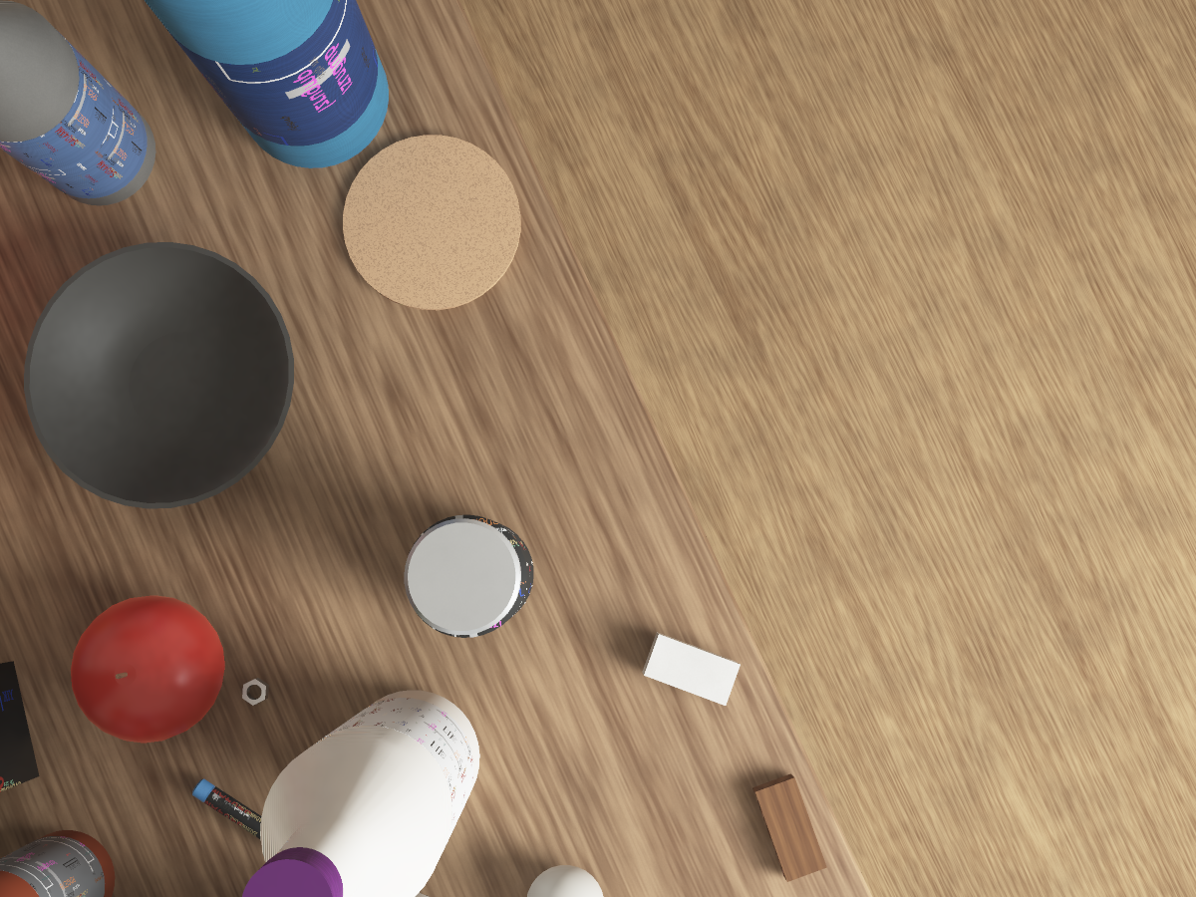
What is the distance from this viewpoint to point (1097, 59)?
148.0cm

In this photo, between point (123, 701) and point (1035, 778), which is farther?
point (1035, 778)

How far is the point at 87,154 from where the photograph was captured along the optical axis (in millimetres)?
662

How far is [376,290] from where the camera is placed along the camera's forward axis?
72.7 centimetres

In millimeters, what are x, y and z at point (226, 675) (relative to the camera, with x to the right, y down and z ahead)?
(-210, 128, 709)

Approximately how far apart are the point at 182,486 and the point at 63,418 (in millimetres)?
77

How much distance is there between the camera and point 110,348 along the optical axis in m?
0.715

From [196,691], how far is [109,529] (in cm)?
12.3

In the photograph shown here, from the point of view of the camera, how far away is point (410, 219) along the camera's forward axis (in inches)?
28.69

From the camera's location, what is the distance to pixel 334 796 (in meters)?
0.483

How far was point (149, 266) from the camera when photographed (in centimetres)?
69.9

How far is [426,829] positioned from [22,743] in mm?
309

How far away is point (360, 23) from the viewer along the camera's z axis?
64.4 cm

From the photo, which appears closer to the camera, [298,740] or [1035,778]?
[298,740]

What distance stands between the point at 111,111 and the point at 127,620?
0.881ft

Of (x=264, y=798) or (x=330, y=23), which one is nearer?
(x=330, y=23)

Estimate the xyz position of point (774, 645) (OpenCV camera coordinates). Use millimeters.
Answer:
(200, 222, 1416)
